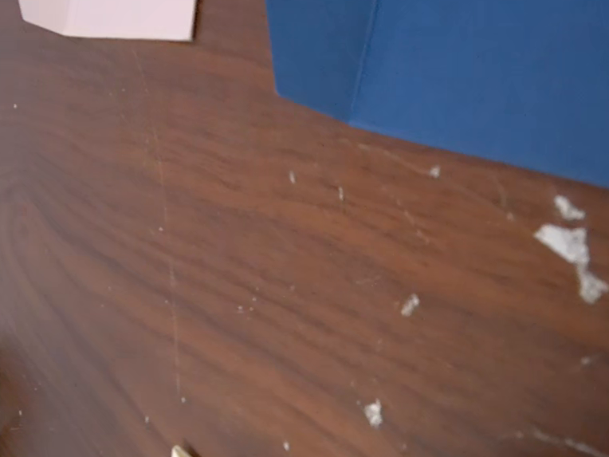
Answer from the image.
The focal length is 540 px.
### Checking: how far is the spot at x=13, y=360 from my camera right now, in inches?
Estimated at 13.7 inches.

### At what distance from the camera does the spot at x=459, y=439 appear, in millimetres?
The depth is 100 millimetres.

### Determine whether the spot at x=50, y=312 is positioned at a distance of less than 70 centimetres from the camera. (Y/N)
Y

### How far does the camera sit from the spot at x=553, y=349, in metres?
It's 0.088 metres away.

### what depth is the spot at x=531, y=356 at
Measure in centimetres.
The camera is 9.1 centimetres from the spot at x=531, y=356.

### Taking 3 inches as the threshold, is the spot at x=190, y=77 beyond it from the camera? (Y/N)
Y

